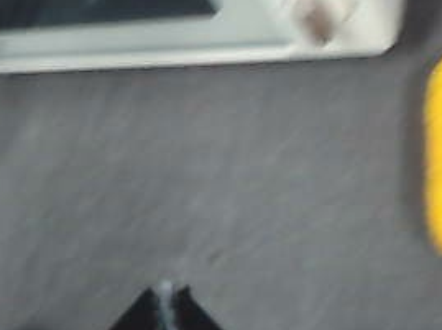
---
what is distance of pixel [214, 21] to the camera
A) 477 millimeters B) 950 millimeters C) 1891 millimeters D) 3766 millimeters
A)
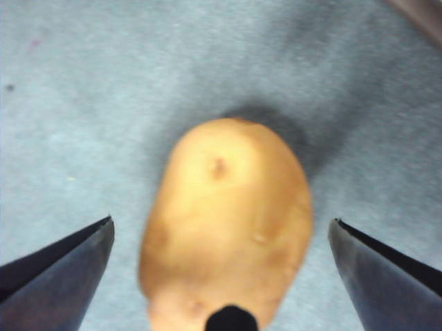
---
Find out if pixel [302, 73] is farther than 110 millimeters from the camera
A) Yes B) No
A)
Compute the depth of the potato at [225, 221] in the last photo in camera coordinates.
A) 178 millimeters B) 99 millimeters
B)
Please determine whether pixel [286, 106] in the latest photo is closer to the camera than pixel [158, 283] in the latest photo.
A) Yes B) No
B)
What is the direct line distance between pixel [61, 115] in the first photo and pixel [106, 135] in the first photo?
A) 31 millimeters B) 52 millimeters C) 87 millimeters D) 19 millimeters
B)
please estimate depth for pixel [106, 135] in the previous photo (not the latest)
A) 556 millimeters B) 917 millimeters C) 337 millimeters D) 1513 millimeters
A)
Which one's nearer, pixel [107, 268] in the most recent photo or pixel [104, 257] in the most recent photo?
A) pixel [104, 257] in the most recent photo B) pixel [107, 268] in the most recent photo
A)
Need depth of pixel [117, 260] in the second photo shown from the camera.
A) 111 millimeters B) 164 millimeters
B)
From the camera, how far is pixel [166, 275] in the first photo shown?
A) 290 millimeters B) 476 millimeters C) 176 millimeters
B)
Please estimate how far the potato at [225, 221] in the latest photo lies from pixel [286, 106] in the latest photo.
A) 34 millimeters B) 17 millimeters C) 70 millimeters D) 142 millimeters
C)
